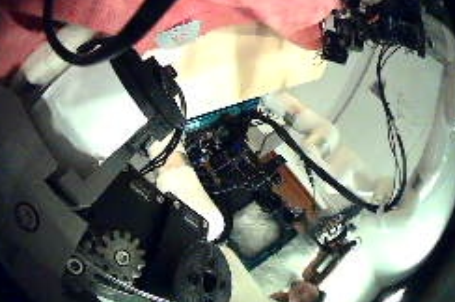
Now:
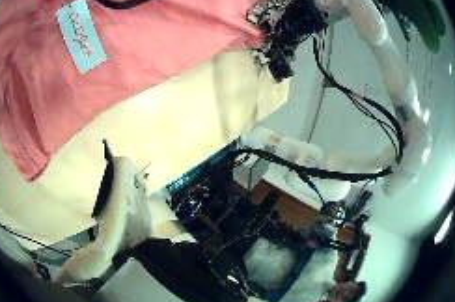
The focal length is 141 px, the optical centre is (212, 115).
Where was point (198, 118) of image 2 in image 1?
[227, 62]
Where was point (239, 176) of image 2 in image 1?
[253, 137]
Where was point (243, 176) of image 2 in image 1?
[256, 140]
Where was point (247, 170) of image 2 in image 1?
[261, 137]
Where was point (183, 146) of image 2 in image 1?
[207, 86]
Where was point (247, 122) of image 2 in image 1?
[274, 83]
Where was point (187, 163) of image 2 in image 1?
[207, 104]
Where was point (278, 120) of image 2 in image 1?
[306, 97]
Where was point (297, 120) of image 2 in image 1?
[324, 103]
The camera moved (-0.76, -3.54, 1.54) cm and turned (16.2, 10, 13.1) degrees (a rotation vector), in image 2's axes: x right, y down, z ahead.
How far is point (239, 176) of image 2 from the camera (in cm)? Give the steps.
Match in image 1: (253, 137)
Lens distortion: small
With the camera's turn undone = (253, 137) rotated by (-16.2, -10, -13.1) degrees = (238, 171)
Shift in y = 171 - 176 = -5 px, too small to triangulate
Estimated depth ≈ 141.1 cm
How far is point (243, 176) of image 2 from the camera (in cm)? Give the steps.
Match in image 1: (256, 140)
Lens distortion: small
With the camera's turn undone = (256, 140) rotated by (-16.2, -10, -13.1) degrees = (242, 173)
Shift in y = 173 - 176 = -3 px, too small to triangulate
Estimated depth ≈ 136.7 cm
